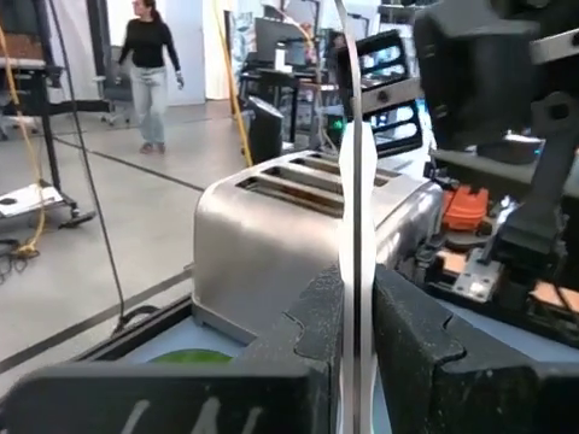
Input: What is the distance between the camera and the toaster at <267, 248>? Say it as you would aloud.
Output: Forty-one centimetres.
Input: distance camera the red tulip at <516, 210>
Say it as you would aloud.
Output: Not visible.
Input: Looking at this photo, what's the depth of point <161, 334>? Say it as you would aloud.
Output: Fifty centimetres.
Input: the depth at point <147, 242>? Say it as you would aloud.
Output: Two hundred sixty-one centimetres.
